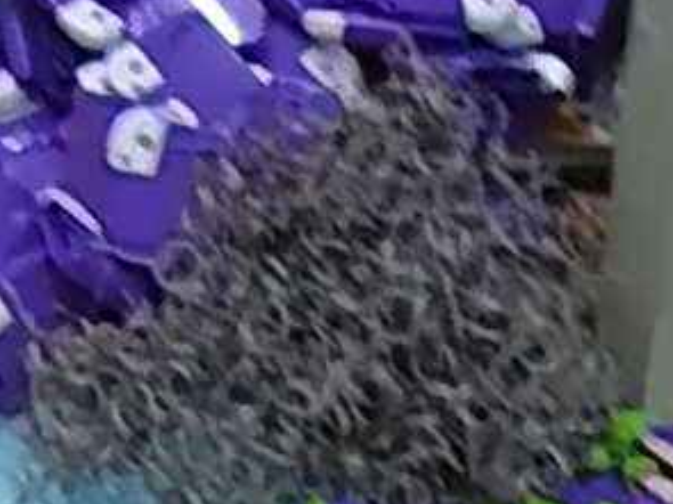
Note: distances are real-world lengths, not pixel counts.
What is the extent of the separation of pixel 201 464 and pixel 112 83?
8.50 inches

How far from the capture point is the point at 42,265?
0.696 meters

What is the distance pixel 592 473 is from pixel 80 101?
284 mm

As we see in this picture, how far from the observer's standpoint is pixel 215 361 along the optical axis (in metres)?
0.642

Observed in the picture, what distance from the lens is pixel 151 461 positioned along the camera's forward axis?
0.625 m

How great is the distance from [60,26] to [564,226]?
0.887ft

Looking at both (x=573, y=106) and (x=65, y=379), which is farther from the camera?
(x=573, y=106)

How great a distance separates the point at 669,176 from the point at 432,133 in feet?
0.324

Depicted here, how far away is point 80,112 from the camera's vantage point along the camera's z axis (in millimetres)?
734

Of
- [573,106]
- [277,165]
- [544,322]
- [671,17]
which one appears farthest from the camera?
[573,106]

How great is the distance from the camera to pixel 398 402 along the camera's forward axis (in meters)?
0.604

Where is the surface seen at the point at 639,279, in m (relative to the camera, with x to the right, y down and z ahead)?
(0.111, 0.010, 0.596)

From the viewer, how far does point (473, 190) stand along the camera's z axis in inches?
24.60

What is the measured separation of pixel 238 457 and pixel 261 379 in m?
0.030

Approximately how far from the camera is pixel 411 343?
58.8 centimetres

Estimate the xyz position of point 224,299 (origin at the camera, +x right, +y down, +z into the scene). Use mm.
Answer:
(-43, 19, 644)

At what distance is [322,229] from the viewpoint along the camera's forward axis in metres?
0.629

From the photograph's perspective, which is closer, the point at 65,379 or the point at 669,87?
the point at 669,87

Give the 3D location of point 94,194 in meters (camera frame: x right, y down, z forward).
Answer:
(-0.102, -0.024, 0.710)

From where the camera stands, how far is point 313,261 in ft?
2.079

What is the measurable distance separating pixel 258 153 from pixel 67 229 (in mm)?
95

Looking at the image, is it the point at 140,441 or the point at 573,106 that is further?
the point at 573,106

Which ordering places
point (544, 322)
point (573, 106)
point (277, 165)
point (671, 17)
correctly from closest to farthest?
point (671, 17), point (544, 322), point (277, 165), point (573, 106)
